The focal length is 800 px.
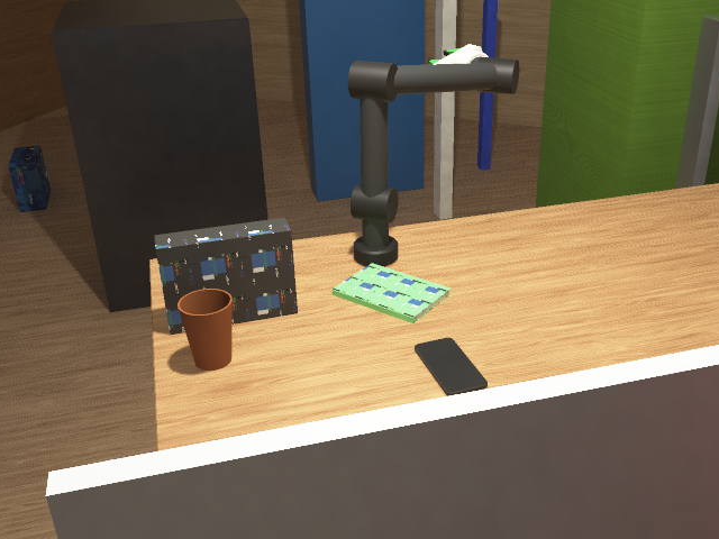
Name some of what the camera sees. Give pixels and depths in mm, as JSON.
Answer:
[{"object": "phone", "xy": [451, 366], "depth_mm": 1243}, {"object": "cup", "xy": [209, 327], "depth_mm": 1224}, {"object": "book", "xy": [392, 292], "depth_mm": 1447}, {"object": "box", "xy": [231, 268], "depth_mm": 1344}]

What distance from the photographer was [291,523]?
0.50m

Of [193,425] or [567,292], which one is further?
[567,292]

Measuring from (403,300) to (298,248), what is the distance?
318 mm

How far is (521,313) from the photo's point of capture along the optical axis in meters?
1.39

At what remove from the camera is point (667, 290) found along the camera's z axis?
1.44 meters

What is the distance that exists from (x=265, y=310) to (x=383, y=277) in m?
0.24

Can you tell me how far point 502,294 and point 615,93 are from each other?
1.24 metres

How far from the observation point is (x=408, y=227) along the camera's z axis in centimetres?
171.9

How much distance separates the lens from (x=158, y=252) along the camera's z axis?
1297 millimetres

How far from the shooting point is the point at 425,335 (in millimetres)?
1340

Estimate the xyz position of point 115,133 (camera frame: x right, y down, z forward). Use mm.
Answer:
(-801, -448, 2666)

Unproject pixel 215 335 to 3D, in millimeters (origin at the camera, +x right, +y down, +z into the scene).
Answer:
(-220, 100, 1236)

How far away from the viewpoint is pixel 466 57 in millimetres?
1622

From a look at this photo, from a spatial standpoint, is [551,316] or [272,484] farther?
[551,316]

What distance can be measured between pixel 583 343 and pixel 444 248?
0.41 metres

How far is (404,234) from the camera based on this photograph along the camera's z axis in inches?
66.52

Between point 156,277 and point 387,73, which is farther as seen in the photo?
point 156,277
